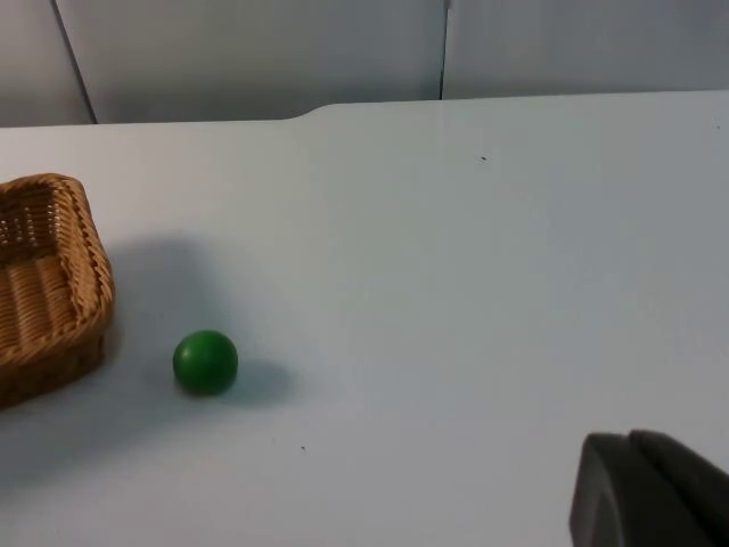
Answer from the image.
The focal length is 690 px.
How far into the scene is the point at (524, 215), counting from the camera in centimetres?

~61.5 cm

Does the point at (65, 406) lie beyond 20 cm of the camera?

Yes

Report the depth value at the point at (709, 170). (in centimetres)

~65.5 cm

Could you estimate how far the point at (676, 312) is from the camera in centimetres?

~52.9 cm

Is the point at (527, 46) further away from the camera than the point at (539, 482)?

Yes

